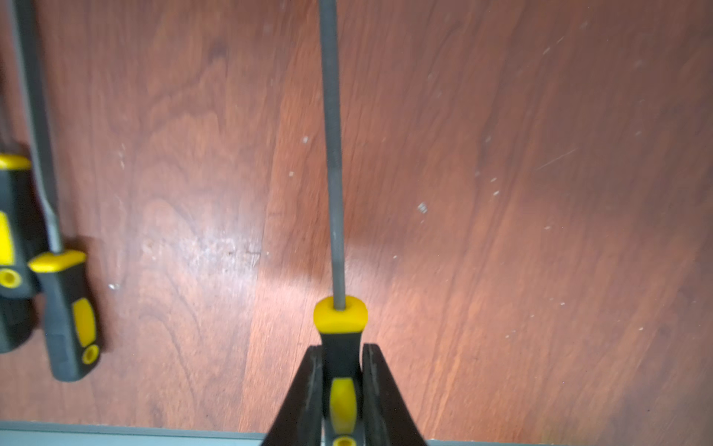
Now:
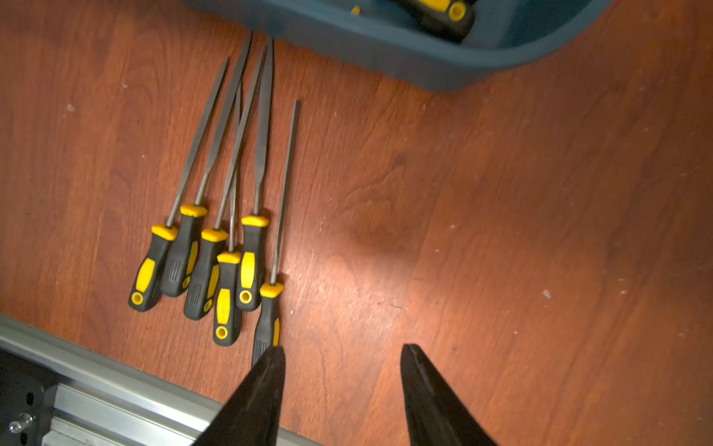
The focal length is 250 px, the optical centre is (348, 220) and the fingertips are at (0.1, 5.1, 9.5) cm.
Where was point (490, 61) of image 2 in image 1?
out of view
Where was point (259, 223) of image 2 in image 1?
[5, 165]
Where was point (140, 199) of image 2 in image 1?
out of view
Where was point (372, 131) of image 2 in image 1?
[164, 4]
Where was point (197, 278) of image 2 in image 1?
out of view
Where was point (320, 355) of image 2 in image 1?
[168, 331]
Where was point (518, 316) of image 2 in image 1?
[396, 238]
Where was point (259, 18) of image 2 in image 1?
out of view
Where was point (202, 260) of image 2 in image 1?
out of view
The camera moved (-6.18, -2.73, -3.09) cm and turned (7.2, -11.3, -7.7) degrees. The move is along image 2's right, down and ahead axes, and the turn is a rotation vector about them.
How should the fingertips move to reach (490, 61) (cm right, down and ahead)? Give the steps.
Match in image 1: out of view, so can't triangulate
Depth by eye ≈ 9.3 cm
Right of the camera ≈ 5.3 cm
Down from the camera ≈ -5.5 cm
Offset = (right, down, depth) − fingertips = (5.3, -5.5, 9.3) − (0.1, 5.1, 9.5) = (5.2, -10.6, -0.2) cm
Would the fingertips close on that exact spot? no
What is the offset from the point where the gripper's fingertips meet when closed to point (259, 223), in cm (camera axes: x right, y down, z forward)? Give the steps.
Match in image 1: (5, 165)
Lens distortion: small
Without the rotation = (5, 165) rotated by (-7.2, 11.3, 7.7) degrees = (130, 172)
Shift in x = 130 − 259 = -129 px
Pixels from centre = 130 − 348 = -218 px
Depth = (focal length × move right − pixels from centre × move ahead) / shift = (250 × (-6.18) − (-218) × (-3.09)) / (-129) = (-1545 − 673.62) / (-129) = -2218.62 / (-129) = 17.2 cm
Right of the camera = (x − centre x) × depth / focal length = (259 − 348) × 17.2 / 250 = -6.1 cm
Down from the camera = (y − centre y) × depth / focal length = (223 − 220) × 17.2 / 250 = 0.2 cm
Offset = (right, down, depth) − fingertips = (-6.1, 0.2, 17.2) − (0.1, 5.1, 9.5) = (-6.2, -4.9, 7.7) cm
Would the fingertips close on that exact spot? no
